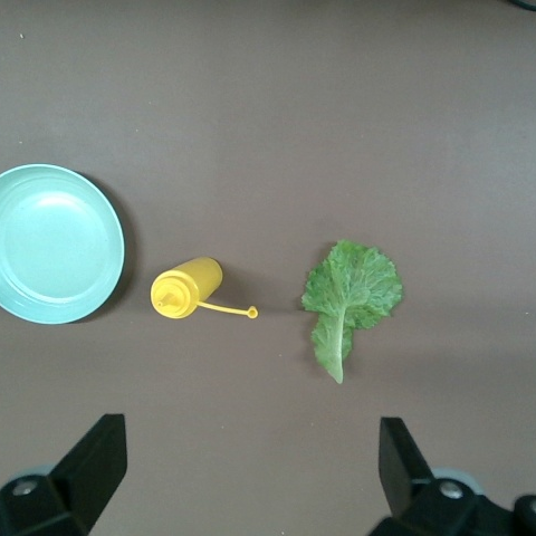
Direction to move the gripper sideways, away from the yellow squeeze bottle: right.
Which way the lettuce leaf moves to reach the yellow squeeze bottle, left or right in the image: left.
